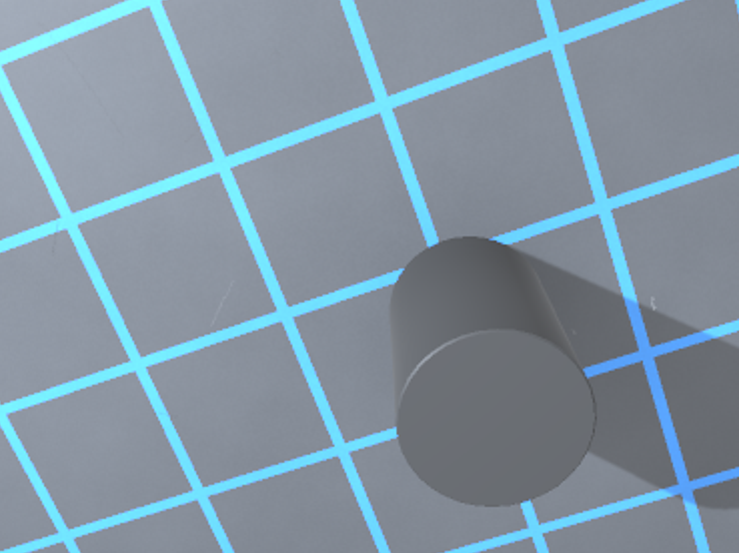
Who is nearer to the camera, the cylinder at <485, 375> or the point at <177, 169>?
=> The cylinder at <485, 375>
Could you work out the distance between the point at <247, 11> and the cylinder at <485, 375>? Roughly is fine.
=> 4 inches
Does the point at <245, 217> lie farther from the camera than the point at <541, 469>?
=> Yes
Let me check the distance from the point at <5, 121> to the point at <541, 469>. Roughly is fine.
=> 5 inches
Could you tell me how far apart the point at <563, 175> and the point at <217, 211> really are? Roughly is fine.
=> 3 inches
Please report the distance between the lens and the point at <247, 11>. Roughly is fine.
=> 8 inches
